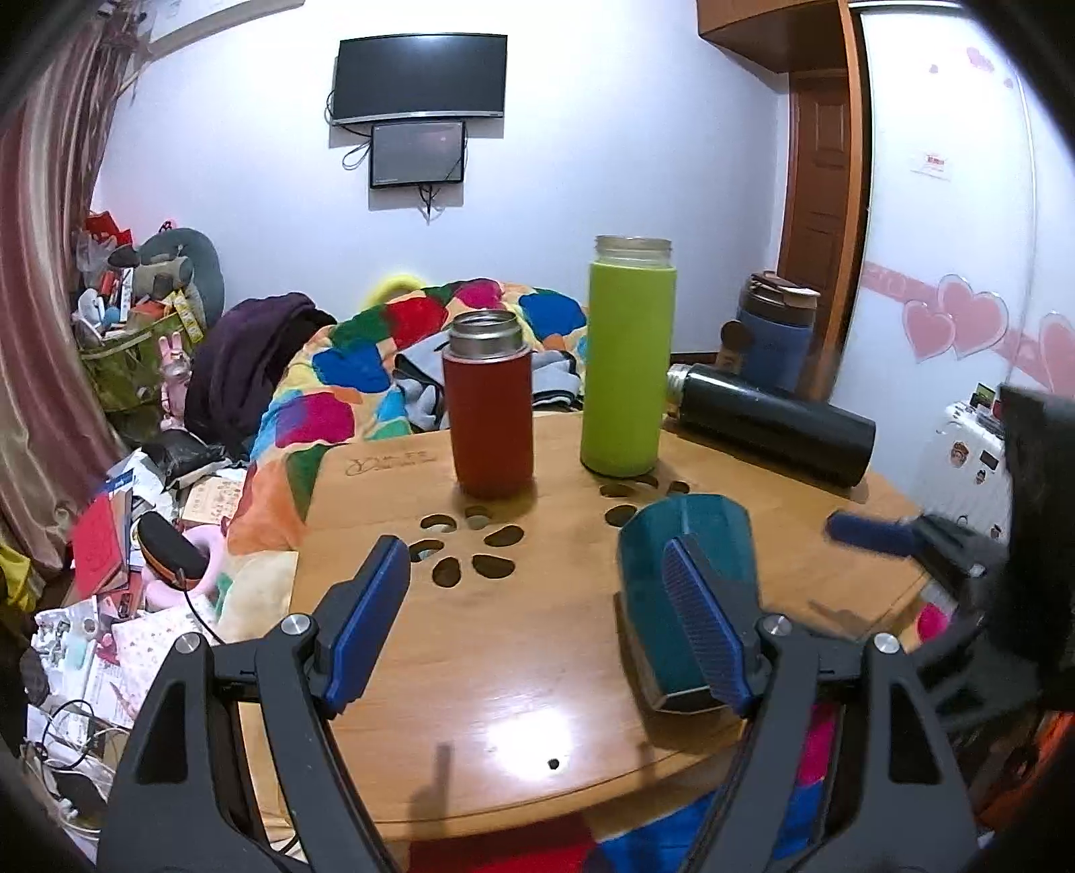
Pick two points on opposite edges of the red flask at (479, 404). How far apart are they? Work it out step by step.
Actual span ~ 5.7 cm
Endpoints: (446, 406), (531, 403)
Span in pixels = sqrt((531 - 446)**2 + (406 - 403)**2) = 85 px
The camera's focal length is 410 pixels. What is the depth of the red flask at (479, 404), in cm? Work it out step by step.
Distance from the camera = focal length * actual span / span in pixels = 410 * 5.7 / 85 = 27.5 cm
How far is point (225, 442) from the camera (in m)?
0.656
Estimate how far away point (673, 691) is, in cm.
13.1
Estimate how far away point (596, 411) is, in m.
0.309
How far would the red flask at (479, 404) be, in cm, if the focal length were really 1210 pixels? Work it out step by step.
Distance from the camera = focal length * actual span / span in pixels = 1210 * 5.7 / 85 = 81.1 cm
